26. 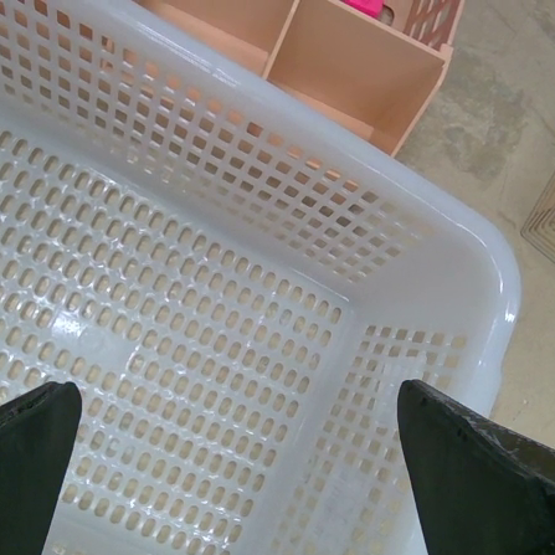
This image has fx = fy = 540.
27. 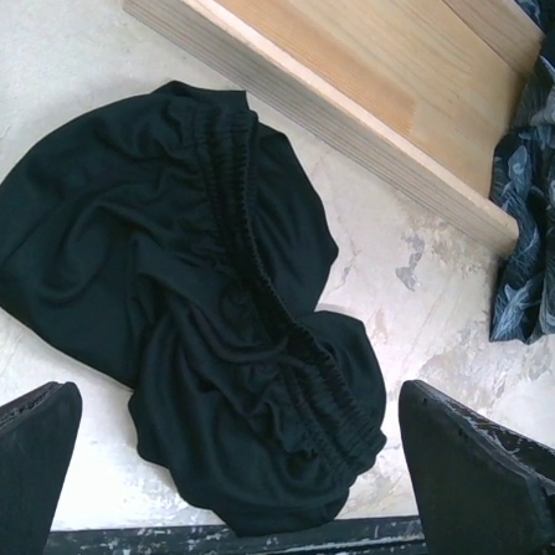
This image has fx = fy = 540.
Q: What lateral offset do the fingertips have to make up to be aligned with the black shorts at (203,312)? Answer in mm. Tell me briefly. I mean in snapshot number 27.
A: Looks like 32 millimeters to the left.
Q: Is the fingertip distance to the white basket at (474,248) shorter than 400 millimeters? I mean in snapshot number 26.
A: yes
